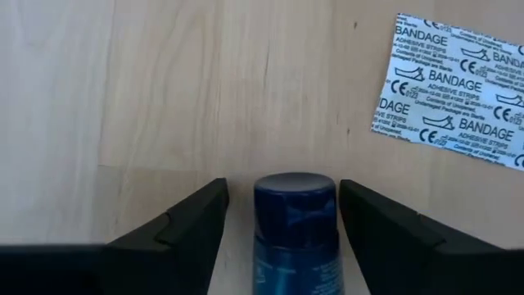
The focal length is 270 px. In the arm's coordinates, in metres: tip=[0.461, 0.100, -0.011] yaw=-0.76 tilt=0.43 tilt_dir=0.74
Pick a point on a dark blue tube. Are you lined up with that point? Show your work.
Dark blue tube: at (295, 225)
Going straight down, the gripper lands at: (286, 190)
Offset right in the image ~ -0.001 m
Offset up in the image ~ -0.008 m
Image right, in the arm's axes = (cos(yaw), sin(yaw)) = (cos(-0.76), sin(-0.76)) = (0.725, -0.689)
Image up, in the arm's axes = (-sin(yaw), cos(yaw)) = (0.689, 0.725)
Move = offset right * image right + offset up * image up = -0.001 * (0.725, -0.689) + (-0.008) * (0.689, 0.725) = (-0.006, -0.005) m
New position = tip + move = (0.461, 0.100) + (-0.006, -0.005) = (0.455, 0.095) m
Length of the move = sqrt((-0.006)**2 + (-0.005)**2) = 0.008 m
Lined up (within 0.02 m)? 0.008 < 0.02, so yes
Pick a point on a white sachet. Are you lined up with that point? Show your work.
White sachet: at (453, 93)
Going straight down, the gripper lands at: (286, 190)
Offset right in the image ~ 0.072 m
Offset up in the image ~ 0.041 m
Image right, in the arm's axes = (cos(yaw), sin(yaw)) = (cos(-0.76), sin(-0.76)) = (0.725, -0.689)
Image up, in the arm's axes = (-sin(yaw), cos(yaw)) = (0.689, 0.725)
Move = offset right * image right + offset up * image up = 0.072 * (0.725, -0.689) + 0.041 * (0.689, 0.725) = (0.080, -0.020) m
New position = tip + move = (0.461, 0.100) + (0.080, -0.020) = (0.541, 0.080) m
Length of the move = sqrt(0.080**2 + (-0.020)**2) = 0.082 m
Lined up (within 0.02 m)? 0.082 >= 0.02, so no
